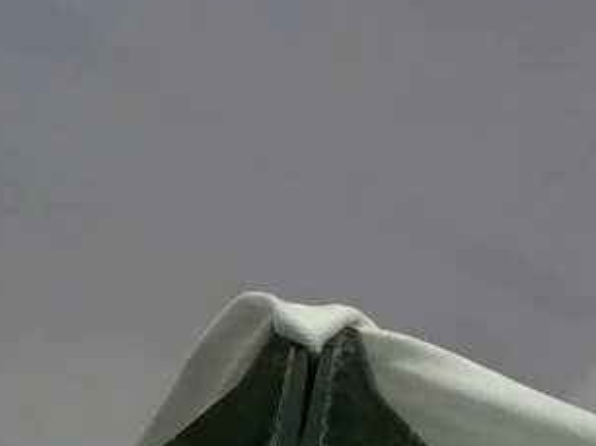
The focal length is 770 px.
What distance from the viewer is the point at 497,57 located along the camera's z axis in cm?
85.0

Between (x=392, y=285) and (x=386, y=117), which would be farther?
(x=392, y=285)

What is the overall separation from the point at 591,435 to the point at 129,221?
0.699 meters

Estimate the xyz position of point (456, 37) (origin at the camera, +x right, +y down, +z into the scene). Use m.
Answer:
(0.173, -0.199, 0.826)

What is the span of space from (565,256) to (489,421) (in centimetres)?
89.7

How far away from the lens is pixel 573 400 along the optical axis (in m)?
1.137

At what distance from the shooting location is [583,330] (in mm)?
1086

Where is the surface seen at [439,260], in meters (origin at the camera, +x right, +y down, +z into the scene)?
(0.180, 0.047, 0.959)

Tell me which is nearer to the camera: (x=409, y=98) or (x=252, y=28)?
(x=252, y=28)

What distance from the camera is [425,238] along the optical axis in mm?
939

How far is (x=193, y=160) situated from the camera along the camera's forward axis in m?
0.816

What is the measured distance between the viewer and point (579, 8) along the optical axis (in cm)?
84.7

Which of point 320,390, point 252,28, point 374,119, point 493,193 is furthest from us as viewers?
point 493,193

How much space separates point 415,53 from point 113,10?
312 millimetres

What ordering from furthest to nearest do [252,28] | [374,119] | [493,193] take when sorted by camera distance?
[493,193]
[374,119]
[252,28]

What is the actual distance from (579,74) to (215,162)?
437 millimetres

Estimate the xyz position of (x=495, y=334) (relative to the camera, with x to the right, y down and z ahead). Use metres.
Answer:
(0.276, 0.155, 1.045)

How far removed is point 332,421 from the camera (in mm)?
93

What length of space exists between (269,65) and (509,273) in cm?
43.8

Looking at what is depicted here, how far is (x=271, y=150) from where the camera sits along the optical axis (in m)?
0.834

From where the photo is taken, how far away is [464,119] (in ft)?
2.871

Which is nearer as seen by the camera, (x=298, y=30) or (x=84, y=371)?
(x=298, y=30)

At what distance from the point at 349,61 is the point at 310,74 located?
44 mm
